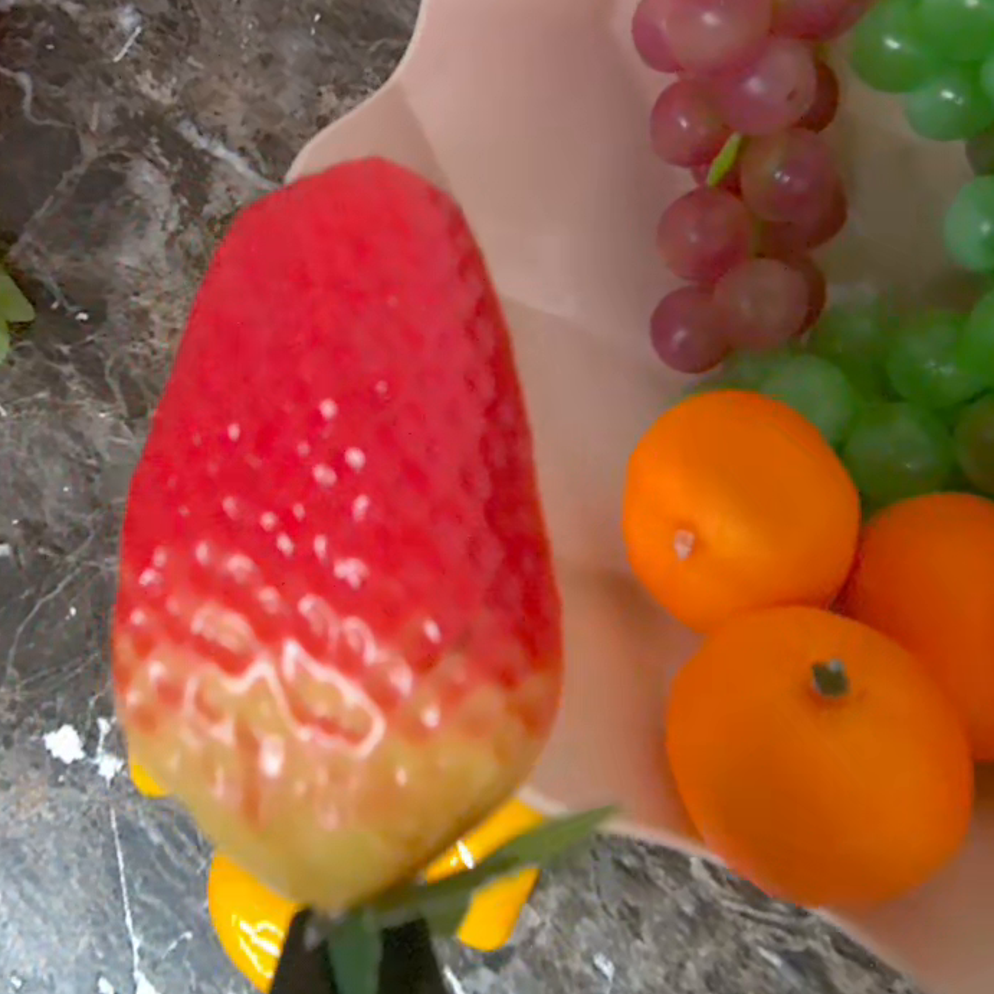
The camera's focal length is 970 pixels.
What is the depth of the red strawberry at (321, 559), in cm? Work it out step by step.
True span ≈ 5.5 cm
Opposite edges: (260, 202), (378, 891)
Span in the image = √((378 - 260)² + (891 - 202)²) = 699 px
Depth = focal length × true span / span in the image = 970 × 5.5 / 699 = 7.6 cm
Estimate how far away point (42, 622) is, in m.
0.249
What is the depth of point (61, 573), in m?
0.251
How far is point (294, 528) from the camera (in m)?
0.074
